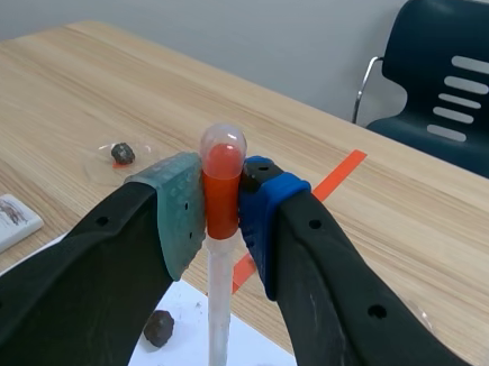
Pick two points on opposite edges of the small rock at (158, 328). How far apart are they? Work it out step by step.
Physical span ≈ 2.7 cm
Opposite edges: (152, 343), (167, 312)
Span in pixels = √((167 - 152)² + (343 - 312)²) = 34 px
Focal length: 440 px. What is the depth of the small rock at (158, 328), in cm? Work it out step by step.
Distance from the camera = focal length × physical span / span in pixels = 440 × 2.7 / 34 = 34.9 cm
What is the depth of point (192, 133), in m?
0.63
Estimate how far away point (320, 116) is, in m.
0.70
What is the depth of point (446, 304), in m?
0.43
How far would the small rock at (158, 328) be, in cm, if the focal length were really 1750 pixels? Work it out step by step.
Distance from the camera = focal length × physical span / span in pixels = 1750 × 2.7 / 34 = 139.0 cm
